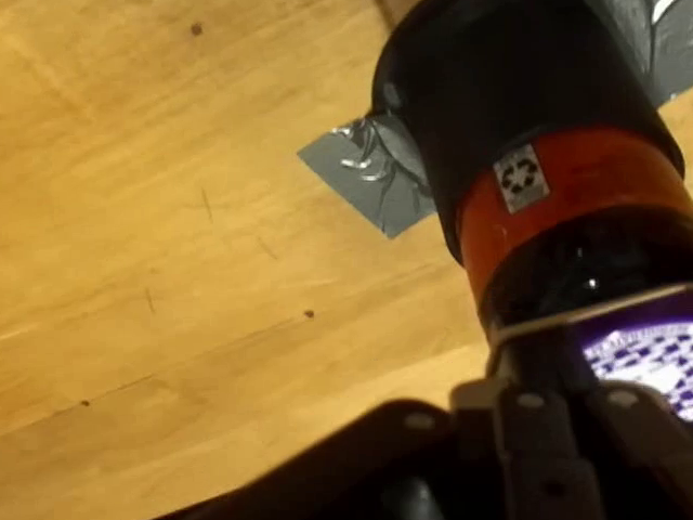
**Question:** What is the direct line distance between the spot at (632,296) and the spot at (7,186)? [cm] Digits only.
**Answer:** 23.4

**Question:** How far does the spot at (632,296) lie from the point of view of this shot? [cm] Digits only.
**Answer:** 19.9

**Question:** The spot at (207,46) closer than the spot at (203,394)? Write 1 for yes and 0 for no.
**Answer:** 1

